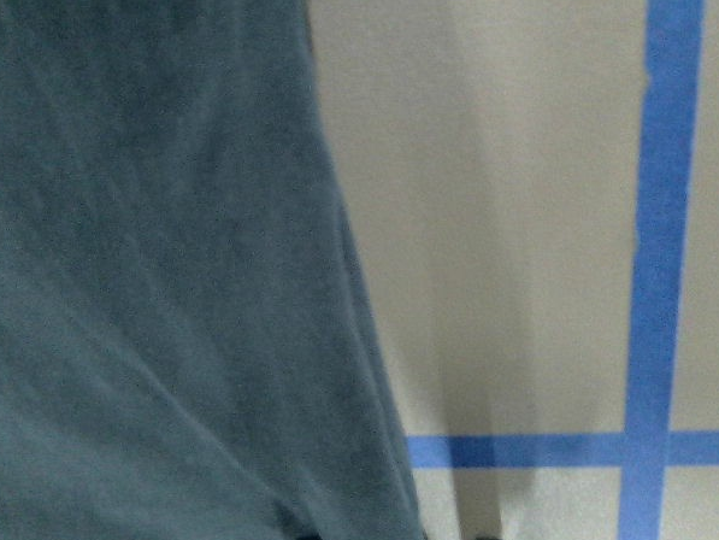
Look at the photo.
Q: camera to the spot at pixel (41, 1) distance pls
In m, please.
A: 0.114m
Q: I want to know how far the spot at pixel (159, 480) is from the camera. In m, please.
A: 0.152m
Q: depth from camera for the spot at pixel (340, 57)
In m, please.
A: 0.115m
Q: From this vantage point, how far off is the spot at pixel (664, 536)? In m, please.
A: 0.145m
